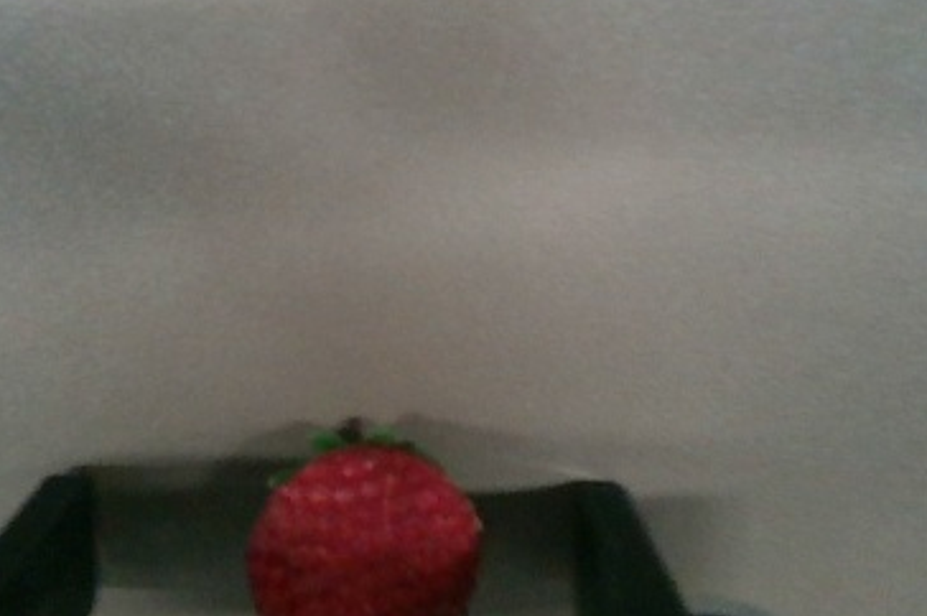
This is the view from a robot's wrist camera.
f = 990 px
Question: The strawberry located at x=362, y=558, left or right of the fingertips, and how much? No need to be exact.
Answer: right by 6mm

